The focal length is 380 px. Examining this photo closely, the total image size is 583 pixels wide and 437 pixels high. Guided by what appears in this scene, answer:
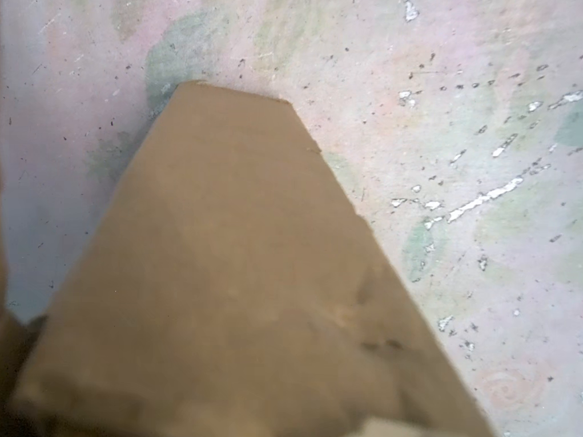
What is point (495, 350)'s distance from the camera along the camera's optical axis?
9.73 inches

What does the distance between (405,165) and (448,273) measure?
6.2 centimetres

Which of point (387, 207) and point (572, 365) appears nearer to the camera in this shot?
point (387, 207)

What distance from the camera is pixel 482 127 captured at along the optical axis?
0.197m

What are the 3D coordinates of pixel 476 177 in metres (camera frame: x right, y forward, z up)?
(0.081, 0.206, 0.016)

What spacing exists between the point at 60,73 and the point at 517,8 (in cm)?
19.8

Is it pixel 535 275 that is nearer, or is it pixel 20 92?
pixel 20 92

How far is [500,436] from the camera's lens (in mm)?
275

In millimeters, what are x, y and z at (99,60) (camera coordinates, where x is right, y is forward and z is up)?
(-94, 174, 72)

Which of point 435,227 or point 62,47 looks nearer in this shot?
point 62,47

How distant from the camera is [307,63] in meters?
0.181

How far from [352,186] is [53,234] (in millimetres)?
175

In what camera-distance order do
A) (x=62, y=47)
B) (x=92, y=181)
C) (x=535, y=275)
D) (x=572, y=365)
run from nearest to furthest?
1. (x=62, y=47)
2. (x=92, y=181)
3. (x=535, y=275)
4. (x=572, y=365)

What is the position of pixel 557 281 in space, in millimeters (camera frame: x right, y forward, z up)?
(127, 229, -31)

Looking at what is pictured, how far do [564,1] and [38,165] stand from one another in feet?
0.803

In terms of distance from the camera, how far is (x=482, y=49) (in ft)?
0.605

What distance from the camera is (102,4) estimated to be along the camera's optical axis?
0.165 metres

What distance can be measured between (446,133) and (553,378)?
15.4cm

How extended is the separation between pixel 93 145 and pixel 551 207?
22.4 cm

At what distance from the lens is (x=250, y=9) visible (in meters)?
0.171

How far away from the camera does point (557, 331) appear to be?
242mm

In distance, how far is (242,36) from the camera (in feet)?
0.574

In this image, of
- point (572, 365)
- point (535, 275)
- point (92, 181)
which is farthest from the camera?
point (572, 365)
